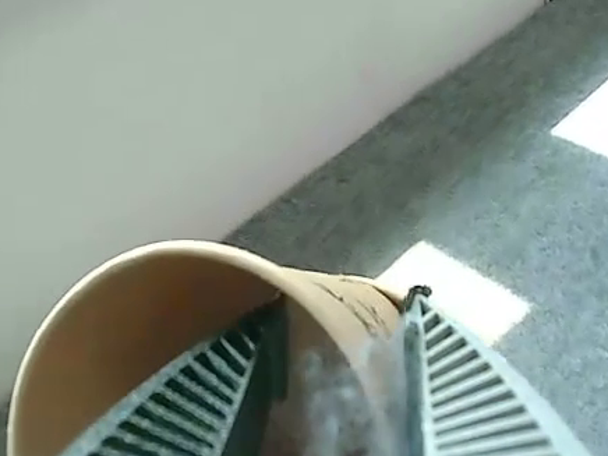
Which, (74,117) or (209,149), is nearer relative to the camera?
(74,117)

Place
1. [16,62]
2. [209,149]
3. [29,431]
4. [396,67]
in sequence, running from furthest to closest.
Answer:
[396,67], [209,149], [16,62], [29,431]

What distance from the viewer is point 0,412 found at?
421 mm

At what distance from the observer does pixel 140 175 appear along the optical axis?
40.6cm

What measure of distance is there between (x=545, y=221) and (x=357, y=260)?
0.420 ft

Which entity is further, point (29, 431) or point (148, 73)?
point (148, 73)

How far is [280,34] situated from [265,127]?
2.66 inches

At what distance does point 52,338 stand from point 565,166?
1.313 ft

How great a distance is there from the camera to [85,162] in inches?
14.81

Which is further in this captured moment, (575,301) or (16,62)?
(575,301)

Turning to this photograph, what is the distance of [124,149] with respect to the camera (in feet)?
1.28

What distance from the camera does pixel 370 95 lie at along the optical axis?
0.51 m

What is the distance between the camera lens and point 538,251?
16.00 inches

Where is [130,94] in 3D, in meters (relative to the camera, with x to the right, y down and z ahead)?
(-0.103, -0.079, 0.372)

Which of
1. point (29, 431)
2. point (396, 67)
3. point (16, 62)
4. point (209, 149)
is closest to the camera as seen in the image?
point (29, 431)

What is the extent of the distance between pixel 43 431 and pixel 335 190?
14.48 inches

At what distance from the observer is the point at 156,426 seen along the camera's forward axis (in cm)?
9.6

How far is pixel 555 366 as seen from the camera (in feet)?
1.16

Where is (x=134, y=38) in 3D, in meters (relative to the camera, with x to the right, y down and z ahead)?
(-0.096, -0.108, 0.356)

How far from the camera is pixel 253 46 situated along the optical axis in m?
0.41

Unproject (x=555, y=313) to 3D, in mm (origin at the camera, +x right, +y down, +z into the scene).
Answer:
(149, 50, 374)

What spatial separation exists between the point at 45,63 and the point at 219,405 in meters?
0.28

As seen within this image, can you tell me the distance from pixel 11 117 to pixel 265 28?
0.17 m
